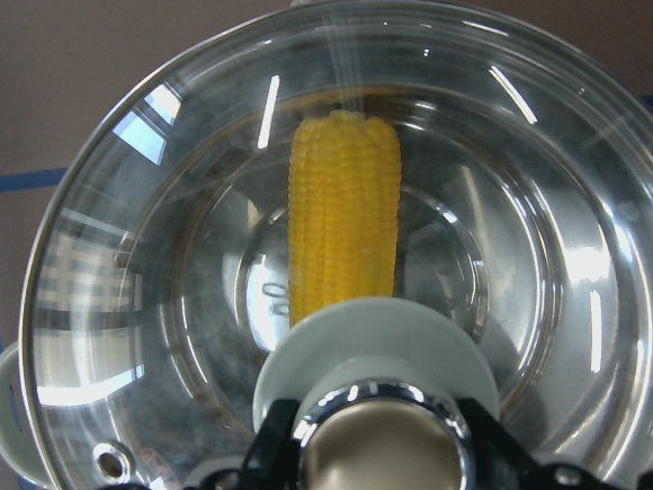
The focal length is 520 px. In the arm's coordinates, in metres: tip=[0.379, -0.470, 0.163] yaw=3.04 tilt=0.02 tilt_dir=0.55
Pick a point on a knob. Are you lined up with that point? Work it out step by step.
Knob: pixel (379, 448)
Where the gripper would land: (374, 424)
Offset right in the picture ≈ 0.000 m
Offset up in the picture ≈ 0.008 m (measured parallel to the ground, though from here the point appears below the landing spot)
Picture right, in the arm's axes = (cos(yaw), sin(yaw)) = (cos(3.04), sin(3.04)) = (-0.995, 0.101)
Picture up, in the arm's axes = (-sin(yaw), cos(yaw)) = (-0.101, -0.995)
Move = offset right · picture right + offset up · picture up = 0.000 · (-0.995, 0.101) + 0.008 · (-0.101, -0.995) = (-0.001, -0.008) m
Goal = tip + move = (0.379, -0.470) + (-0.001, -0.008) = (0.378, -0.478) m
Distance to move = √((-0.001)² + (-0.008)²) = 0.008 m
Lined up (within 0.02 m)? 0.008 < 0.02, so yes
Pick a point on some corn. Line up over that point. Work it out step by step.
Corn: pixel (343, 221)
Where the gripper would land: (374, 424)
Offset right in the picture ≈ -0.008 m
Offset up in the picture ≈ 0.057 m
Picture right, in the arm's axes = (cos(yaw), sin(yaw)) = (cos(3.04), sin(3.04)) = (-0.995, 0.101)
Picture up, in the arm's axes = (-sin(yaw), cos(yaw)) = (-0.101, -0.995)
Move = offset right · picture right + offset up · picture up = -0.008 · (-0.995, 0.101) + 0.057 · (-0.101, -0.995) = (0.002, -0.058) m
Goal = tip + move = (0.379, -0.470) + (0.002, -0.058) = (0.381, -0.528) m
Distance to move = √(0.002² + (-0.058)²) = 0.058 m
Lined up already (within 0.02 m)? 0.058 ≥ 0.02, so no
